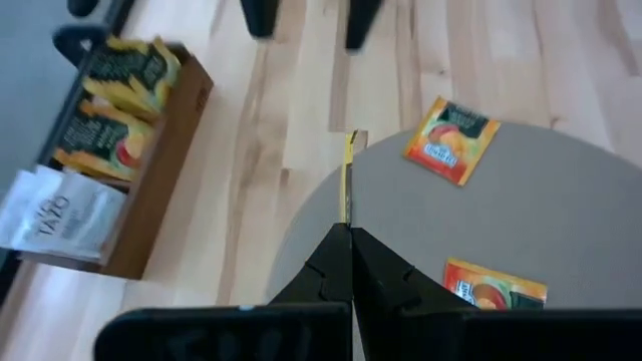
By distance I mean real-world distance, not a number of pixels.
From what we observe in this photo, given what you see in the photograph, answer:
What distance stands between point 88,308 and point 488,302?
36.6cm

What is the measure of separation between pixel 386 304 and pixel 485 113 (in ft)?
1.038

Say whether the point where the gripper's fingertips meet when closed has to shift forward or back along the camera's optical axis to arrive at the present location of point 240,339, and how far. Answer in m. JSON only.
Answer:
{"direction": "back", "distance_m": 0.073}

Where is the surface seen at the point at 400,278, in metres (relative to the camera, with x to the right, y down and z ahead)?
(0.017, 0.021, 0.071)

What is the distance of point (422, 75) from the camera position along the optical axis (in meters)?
0.357

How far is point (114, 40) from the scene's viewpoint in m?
0.342

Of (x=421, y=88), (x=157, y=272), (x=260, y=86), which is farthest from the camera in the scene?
(x=260, y=86)

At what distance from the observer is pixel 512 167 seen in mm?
300

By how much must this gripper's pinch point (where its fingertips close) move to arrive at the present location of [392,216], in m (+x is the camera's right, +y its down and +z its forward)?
(0.054, 0.011, 0.191)

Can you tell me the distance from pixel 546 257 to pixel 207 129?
0.359 metres

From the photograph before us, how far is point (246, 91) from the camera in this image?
15.32 inches

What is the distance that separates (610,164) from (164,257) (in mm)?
426

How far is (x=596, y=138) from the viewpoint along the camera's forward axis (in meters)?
0.298

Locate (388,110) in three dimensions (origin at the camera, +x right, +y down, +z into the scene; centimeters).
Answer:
(6.9, -7.7, 34.7)

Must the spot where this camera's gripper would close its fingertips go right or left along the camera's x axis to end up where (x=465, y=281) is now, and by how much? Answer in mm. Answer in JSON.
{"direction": "right", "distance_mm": 108}

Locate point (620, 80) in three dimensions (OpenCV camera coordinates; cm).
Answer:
(29.2, -10.1, 31.7)

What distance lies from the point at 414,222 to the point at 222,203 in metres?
0.192

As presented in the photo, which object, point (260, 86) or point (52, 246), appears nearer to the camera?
point (52, 246)

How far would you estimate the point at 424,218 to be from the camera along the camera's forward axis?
295mm

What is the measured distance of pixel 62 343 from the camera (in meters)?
0.304

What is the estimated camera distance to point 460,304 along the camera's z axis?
61 mm

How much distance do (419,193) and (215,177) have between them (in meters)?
0.212

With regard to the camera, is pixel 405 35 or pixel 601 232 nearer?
pixel 601 232

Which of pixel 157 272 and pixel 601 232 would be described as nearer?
pixel 601 232

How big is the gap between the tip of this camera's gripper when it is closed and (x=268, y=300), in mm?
209

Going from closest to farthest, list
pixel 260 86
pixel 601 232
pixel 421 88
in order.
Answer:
pixel 601 232, pixel 421 88, pixel 260 86

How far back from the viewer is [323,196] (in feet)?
1.050
